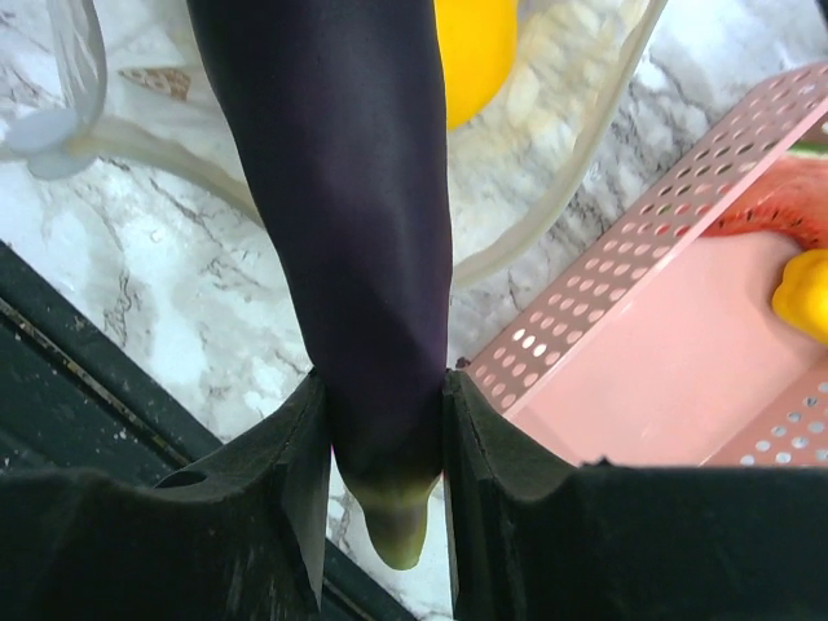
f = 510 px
Up or down: where is the yellow pepper located at (800, 298) in the image relative to the dark purple eggplant located at (329, 89)? Down
Does the watermelon slice located at (785, 201) have to move farther from or closer to the camera to get to the dark purple eggplant located at (329, 89)? Closer
Toward which side of the picture must the pink basket located at (651, 359) be pushed to come into line with the gripper? Left
To end up at the pink basket located at (651, 359), does the dark purple eggplant located at (329, 89) have to move farther from the camera or closer to it? Farther
Horizontal position check: is the dark purple eggplant located at (329, 89) right or left of the pink basket located at (651, 359) in the image? Left
For a robot that picked up the yellow pepper located at (800, 298), which way would it carry it to reach the dark purple eggplant located at (329, 89), left or right in the frame? Left
